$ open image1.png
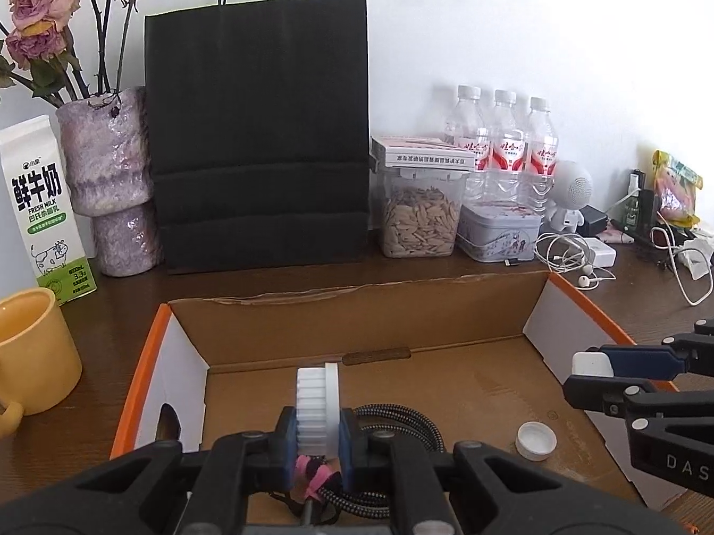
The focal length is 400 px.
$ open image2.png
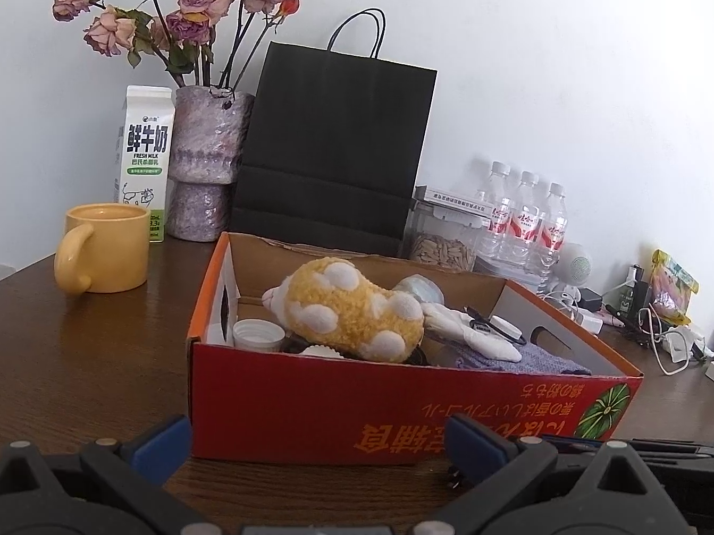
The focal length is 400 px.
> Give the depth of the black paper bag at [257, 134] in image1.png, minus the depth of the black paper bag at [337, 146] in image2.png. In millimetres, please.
-123 mm
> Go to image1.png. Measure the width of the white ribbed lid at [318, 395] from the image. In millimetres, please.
16 mm
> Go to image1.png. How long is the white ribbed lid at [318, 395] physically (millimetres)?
34 mm
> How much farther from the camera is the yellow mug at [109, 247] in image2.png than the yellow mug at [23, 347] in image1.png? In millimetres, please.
95 mm
